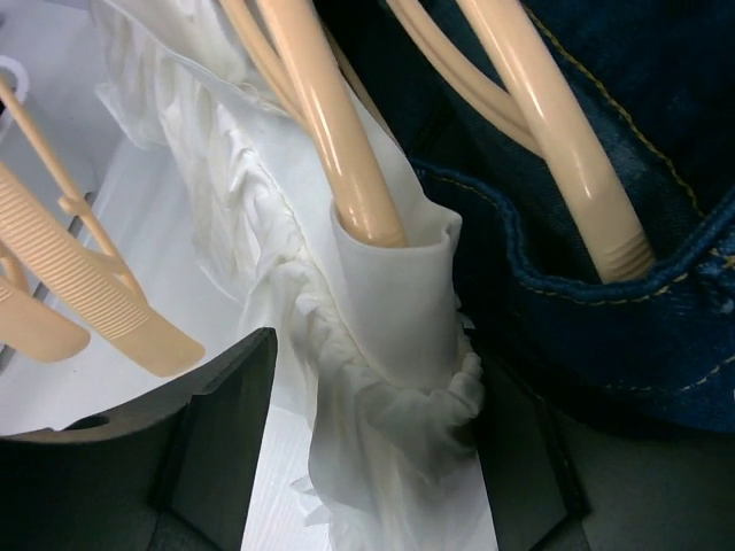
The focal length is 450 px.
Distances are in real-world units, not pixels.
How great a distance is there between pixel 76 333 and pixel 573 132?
8.90 inches

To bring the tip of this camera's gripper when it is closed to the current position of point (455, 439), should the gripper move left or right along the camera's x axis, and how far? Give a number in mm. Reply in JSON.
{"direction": "right", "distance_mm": 22}

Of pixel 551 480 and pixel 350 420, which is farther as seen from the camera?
pixel 350 420

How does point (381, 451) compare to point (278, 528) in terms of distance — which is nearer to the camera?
point (381, 451)

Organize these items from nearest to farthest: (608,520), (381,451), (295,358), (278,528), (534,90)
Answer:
(608,520) → (534,90) → (381,451) → (295,358) → (278,528)

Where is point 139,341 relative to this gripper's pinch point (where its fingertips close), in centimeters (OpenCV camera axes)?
(-8.0, 0.2, 0.9)

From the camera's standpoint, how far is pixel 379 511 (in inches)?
4.51

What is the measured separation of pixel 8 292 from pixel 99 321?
0.069m

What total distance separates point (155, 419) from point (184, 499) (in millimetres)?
16

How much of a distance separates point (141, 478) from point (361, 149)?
0.075 meters

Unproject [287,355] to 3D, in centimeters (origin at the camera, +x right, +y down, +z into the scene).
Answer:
(-2.8, 2.4, 14.7)

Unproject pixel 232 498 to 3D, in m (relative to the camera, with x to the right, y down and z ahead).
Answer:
(-0.033, 0.051, 0.104)

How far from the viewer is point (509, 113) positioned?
10.1cm

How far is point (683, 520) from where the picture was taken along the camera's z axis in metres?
0.049

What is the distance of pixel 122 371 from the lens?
0.503 meters

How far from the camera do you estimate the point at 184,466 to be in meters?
0.077

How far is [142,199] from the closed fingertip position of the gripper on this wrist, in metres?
0.534

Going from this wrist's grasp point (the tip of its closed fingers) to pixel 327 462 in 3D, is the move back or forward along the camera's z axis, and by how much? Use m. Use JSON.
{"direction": "back", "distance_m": 0.029}

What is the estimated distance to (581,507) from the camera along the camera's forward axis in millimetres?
66

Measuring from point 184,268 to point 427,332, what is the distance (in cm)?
49.9

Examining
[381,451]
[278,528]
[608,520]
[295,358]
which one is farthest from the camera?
[278,528]

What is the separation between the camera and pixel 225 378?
0.100 meters

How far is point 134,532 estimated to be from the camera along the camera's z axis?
66 mm

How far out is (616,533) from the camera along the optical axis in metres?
0.061

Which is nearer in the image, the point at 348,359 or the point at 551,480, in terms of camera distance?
the point at 551,480

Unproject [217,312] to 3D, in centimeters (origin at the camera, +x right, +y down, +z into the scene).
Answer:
(-18.0, 3.8, 52.4)
